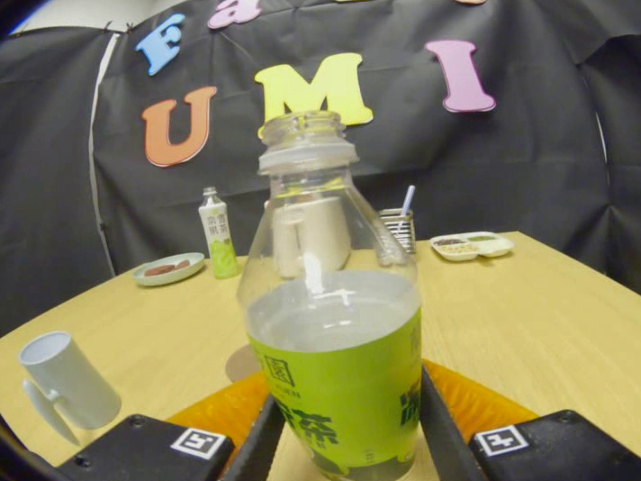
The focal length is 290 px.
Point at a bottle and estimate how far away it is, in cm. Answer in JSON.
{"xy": [328, 288], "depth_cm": 8.6}
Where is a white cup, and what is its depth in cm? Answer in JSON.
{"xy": [311, 234], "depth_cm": 9.0}
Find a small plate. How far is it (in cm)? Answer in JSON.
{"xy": [459, 248], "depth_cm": 52.9}
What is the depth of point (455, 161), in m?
0.69
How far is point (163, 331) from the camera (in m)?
0.35
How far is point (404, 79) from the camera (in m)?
0.65
